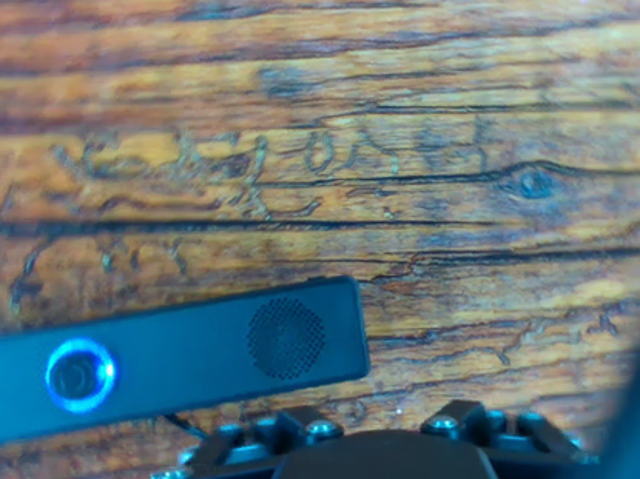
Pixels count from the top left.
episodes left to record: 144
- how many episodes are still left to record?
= 144 episodes
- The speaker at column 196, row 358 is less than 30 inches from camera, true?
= Yes.
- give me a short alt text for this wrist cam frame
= Dark bar-shaped device on weathered wood
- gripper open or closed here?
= It's open, with a gap between the two fingers.
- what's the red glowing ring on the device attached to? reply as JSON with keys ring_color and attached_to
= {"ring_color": "blue", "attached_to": "front face of the dark bar-shaped device"}
